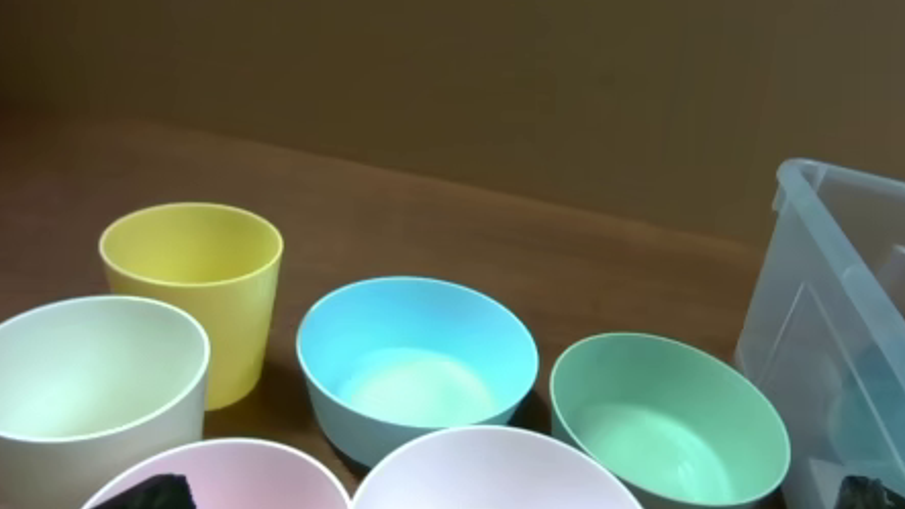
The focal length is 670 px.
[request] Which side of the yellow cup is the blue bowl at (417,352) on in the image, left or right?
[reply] right
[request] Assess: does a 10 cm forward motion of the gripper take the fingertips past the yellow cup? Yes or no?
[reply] No.
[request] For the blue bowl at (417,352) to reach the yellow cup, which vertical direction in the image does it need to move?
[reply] up
